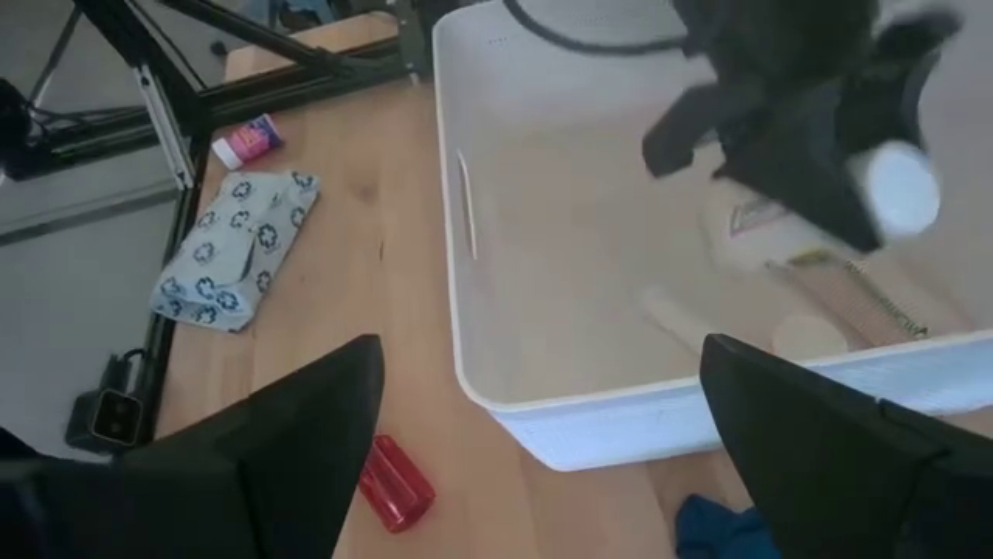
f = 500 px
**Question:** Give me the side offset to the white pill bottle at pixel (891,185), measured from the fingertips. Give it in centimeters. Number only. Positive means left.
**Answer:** -17.7

